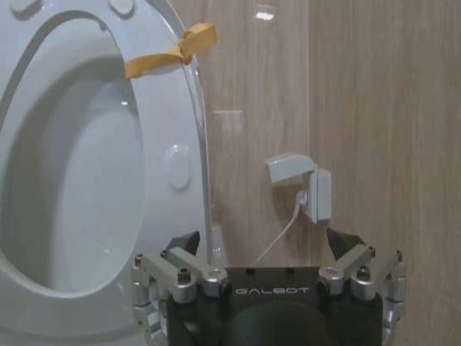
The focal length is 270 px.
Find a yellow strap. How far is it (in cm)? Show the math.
Position in the image: (199, 38)
Edges: (129, 78), (215, 32)
Size in the image = √((215 - 129)² + (78 - 32)²) = 98 px
Actual size ≈ 13.1 cm
Distance = focal length · actual size / size in the image = 270 · 13.1 / 98 = 36.1 cm
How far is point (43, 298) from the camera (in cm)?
33.2
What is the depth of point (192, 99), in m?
0.379
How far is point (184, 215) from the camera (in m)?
0.337
